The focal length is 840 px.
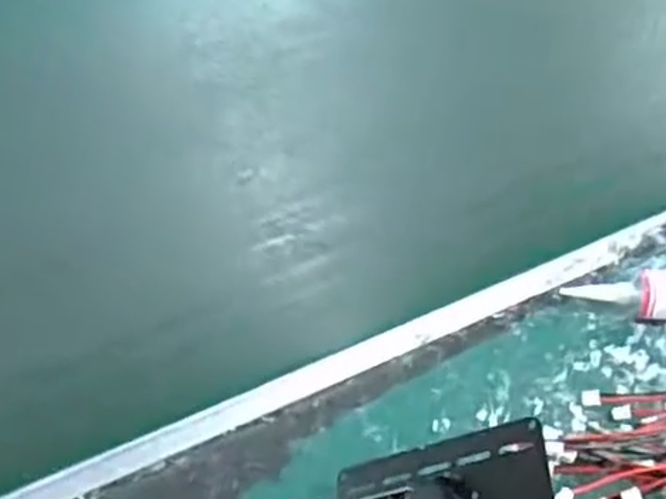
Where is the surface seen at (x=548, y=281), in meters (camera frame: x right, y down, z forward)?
(0.116, 0.018, 0.441)

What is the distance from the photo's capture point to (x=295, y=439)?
16.01 inches

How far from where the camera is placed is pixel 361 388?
41.9 cm

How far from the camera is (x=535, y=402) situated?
398 millimetres

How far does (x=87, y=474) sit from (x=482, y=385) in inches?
7.65

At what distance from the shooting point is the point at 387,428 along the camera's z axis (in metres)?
0.403

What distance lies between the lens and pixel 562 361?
1.349ft

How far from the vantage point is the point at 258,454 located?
1.329 feet

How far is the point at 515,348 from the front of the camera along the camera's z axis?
0.418 m

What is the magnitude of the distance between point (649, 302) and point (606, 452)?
8.1cm

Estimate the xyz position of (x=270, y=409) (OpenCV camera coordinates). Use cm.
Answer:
(-2.9, 8.0, 42.2)

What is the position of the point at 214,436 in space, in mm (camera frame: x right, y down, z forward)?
(-55, 92, 417)

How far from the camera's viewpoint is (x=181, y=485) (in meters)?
0.402

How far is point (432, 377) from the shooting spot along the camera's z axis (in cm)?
41.5
